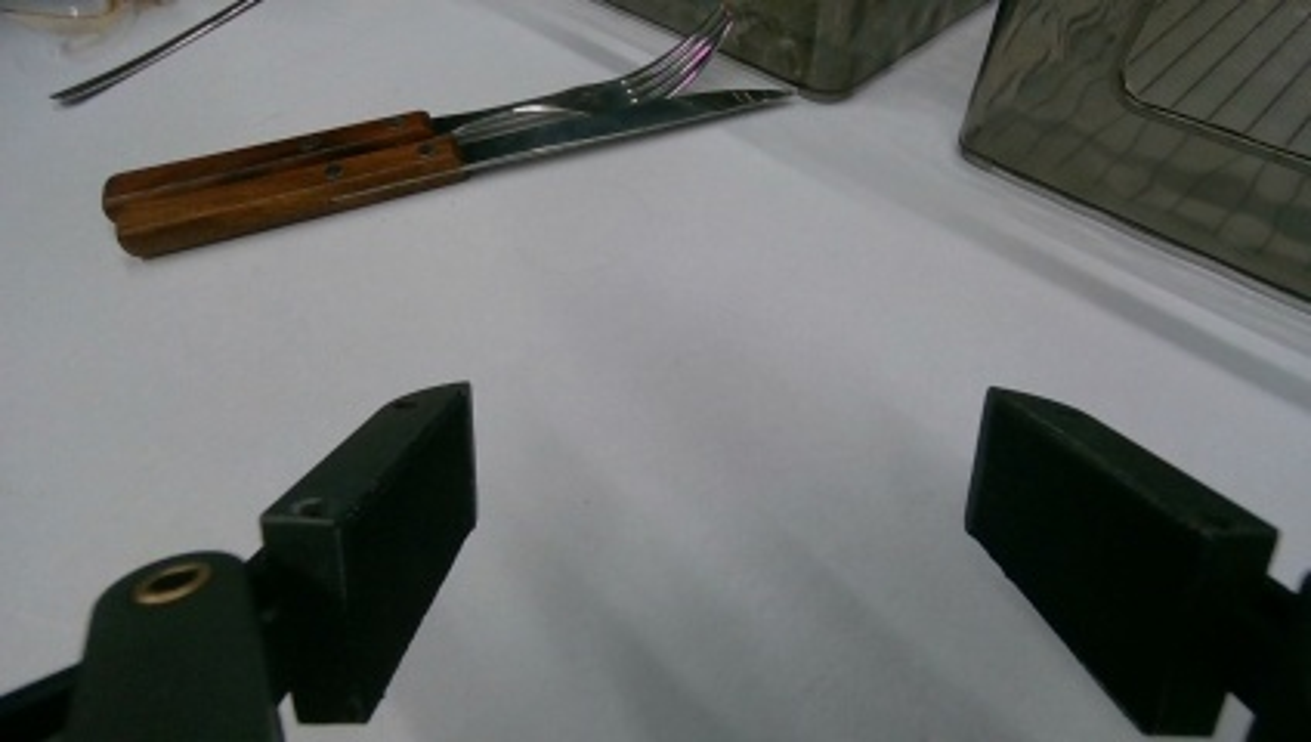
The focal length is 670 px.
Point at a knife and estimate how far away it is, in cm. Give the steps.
Pixel: (183, 205)
Edge pixels: (112, 220), (739, 89)
Span in pixels = sqrt((739 - 112)^2 + (220 - 89)^2) = 641 px
Actual span: about 19.1 cm
Distance = focal length * actual span / span in pixels = 670 * 19.1 / 641 = 20.0 cm
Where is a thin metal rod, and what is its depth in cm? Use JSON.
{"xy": [69, 97], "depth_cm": 25.5}
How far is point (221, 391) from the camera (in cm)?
16.0
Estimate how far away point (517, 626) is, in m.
0.121
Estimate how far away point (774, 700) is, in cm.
11.0
